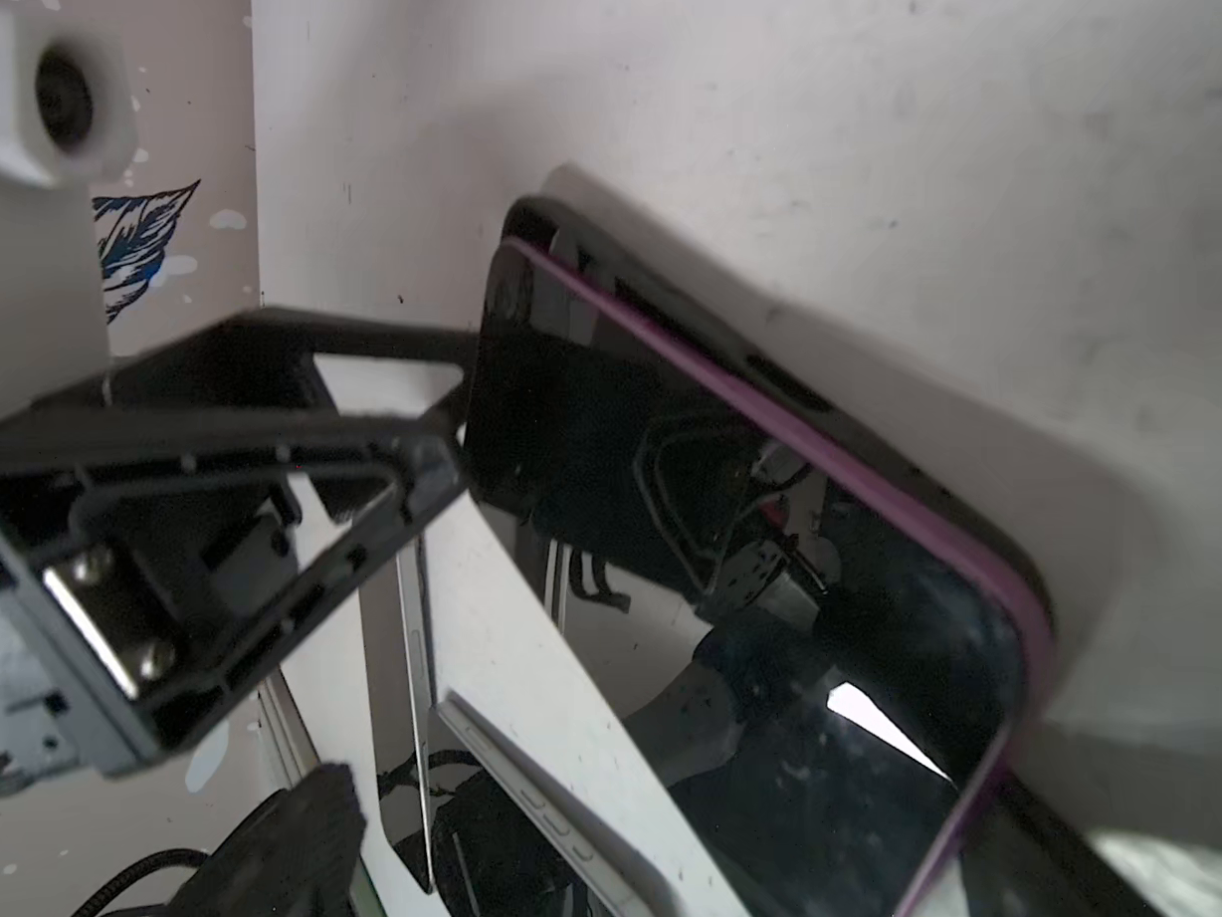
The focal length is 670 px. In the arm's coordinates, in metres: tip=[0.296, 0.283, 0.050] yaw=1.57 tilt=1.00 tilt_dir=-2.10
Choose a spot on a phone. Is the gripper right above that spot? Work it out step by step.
Phone: pixel (805, 623)
Where the gripper would land: (782, 736)
Offset right in the picture ≈ 0.005 m
Offset up in the picture ≈ 0.019 m
Picture right, in the arm's axes = (cos(yaw), sin(yaw)) = (cos(1.57), sin(1.57)) = (0.001, 1.000)
Picture up, in the arm's axes = (-sin(yaw), cos(yaw)) = (-1.000, 0.001)
Move = offset right · picture right + offset up · picture up = 0.005 · (0.001, 1.000) + 0.019 · (-1.000, 0.001) = (-0.019, 0.005) m
New position = tip + move = (0.296, 0.283) + (-0.019, 0.005) = (0.277, 0.288) m
Distance to move = √((-0.019)² + 0.005²) = 0.01965 m
Lined up (within 0.02 m)? 0.01965 < 0.02, so yes
